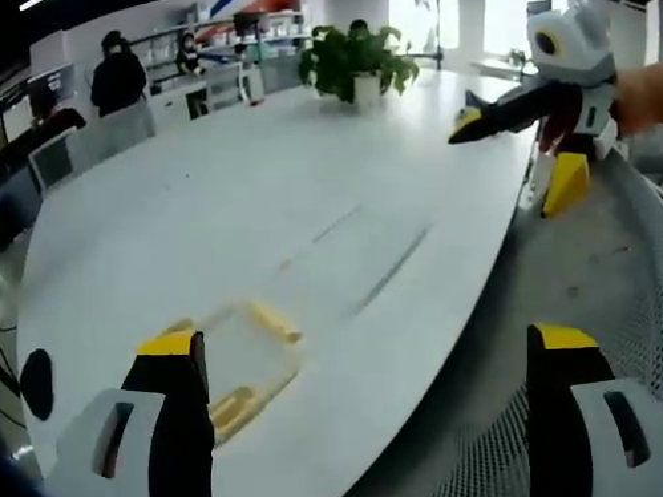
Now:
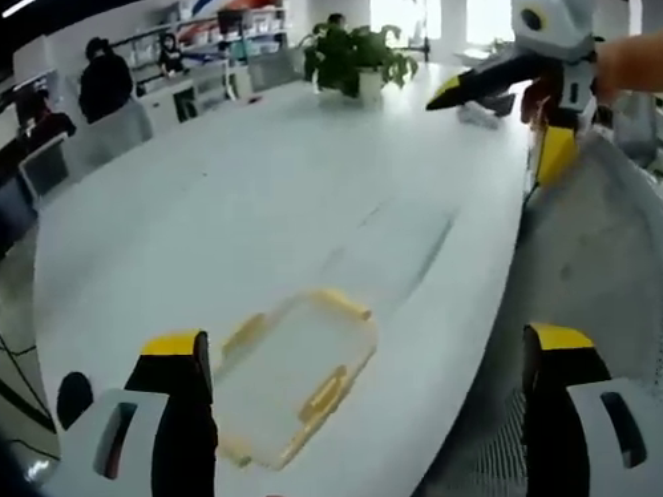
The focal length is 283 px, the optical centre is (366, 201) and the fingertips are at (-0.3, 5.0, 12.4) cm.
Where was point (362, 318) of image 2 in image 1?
[288, 339]
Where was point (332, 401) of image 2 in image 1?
[237, 420]
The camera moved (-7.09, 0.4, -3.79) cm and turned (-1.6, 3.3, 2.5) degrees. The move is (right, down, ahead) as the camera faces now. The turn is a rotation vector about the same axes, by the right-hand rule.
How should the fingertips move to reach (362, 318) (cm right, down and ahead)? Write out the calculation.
Match in image 1: (288, 339)
Lens distortion: too large to triangulate
Depth by eye ≈ 26.1 cm
Right of the camera ≈ -0.5 cm
Down from the camera ≈ 11.4 cm
From the fingertips = (right, down, depth) − fingertips = (-0.5, 11.4, 26.1) − (-0.3, 5.0, 12.4) = (-0.2, 6.4, 13.7) cm
Is that point where the fingertips would close? no
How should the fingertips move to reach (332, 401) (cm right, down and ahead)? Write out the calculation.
Match in image 1: (237, 420)
Lens distortion: too large to triangulate
Depth by eye ≈ 18.8 cm
Right of the camera ≈ -2.8 cm
Down from the camera ≈ 16.4 cm
From the fingertips = (right, down, depth) − fingertips = (-2.8, 16.4, 18.8) − (-0.3, 5.0, 12.4) = (-2.5, 11.4, 6.4) cm
Is that point where the fingertips would close? no
